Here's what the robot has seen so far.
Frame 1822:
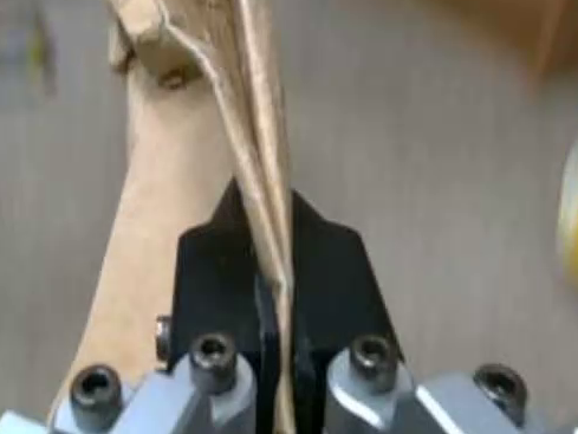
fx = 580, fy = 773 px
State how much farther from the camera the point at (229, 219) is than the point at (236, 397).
approx. 3.4 centimeters
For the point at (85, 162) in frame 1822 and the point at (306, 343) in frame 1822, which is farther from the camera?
the point at (85, 162) in frame 1822
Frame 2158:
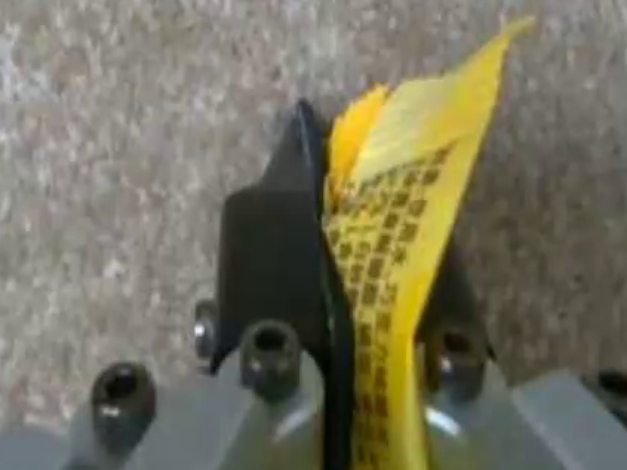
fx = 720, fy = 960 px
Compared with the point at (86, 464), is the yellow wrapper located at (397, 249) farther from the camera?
yes
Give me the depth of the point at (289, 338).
approx. 9.5 centimeters
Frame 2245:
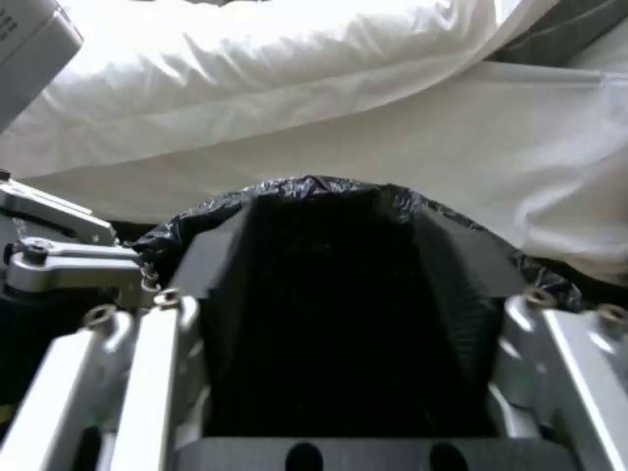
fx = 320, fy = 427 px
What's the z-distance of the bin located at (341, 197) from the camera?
approx. 14.8 centimeters
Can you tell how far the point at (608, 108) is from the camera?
approx. 44.4 centimeters
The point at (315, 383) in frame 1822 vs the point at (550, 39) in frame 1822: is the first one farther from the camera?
no
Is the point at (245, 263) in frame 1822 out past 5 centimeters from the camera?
yes
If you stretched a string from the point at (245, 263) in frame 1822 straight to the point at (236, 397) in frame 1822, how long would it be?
approx. 2.7 centimeters
